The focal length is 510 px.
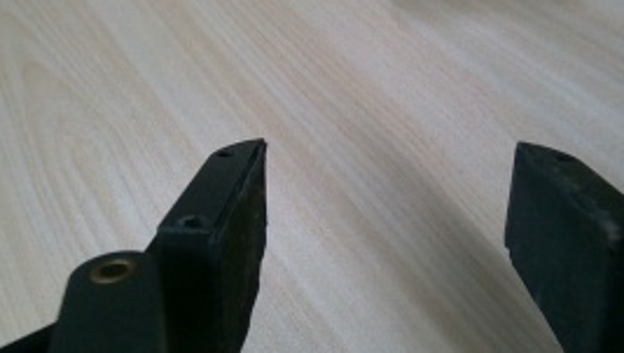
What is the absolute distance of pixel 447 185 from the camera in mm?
146

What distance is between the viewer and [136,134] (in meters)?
0.187

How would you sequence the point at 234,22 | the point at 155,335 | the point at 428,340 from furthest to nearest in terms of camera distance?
the point at 234,22
the point at 428,340
the point at 155,335

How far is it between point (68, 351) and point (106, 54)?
0.169 metres

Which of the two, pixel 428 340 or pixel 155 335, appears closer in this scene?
pixel 155 335

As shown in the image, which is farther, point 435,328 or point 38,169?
point 38,169

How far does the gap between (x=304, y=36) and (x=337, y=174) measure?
0.172 feet

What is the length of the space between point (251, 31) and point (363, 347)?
11.3 cm

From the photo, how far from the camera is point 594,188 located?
0.251 feet

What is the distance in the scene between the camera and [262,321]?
153mm

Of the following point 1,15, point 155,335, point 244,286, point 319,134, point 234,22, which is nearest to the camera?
point 155,335

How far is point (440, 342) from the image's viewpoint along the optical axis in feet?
0.445

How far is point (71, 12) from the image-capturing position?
21.6 cm

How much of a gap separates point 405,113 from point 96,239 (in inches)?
4.44

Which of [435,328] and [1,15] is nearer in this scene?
[435,328]

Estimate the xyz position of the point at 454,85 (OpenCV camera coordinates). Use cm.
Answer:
(4.4, -2.8, 15.3)

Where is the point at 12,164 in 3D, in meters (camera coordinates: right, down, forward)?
(-0.115, -0.005, 0.202)

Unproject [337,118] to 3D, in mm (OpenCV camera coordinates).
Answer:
(9, -19, 163)

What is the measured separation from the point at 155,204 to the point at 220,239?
0.110 metres

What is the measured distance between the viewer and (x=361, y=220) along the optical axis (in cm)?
15.1

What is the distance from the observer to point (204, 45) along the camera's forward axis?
188 millimetres

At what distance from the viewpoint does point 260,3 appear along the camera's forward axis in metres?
0.185

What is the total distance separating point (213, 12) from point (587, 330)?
164 mm
